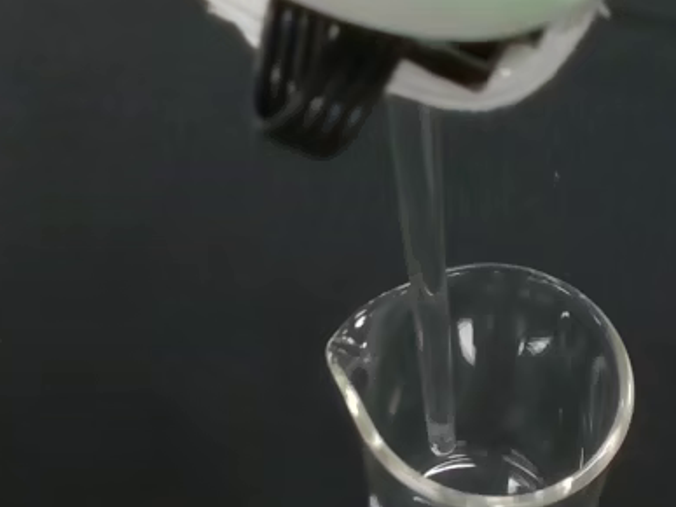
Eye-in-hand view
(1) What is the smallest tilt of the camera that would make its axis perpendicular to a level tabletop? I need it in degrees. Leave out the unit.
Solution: 39
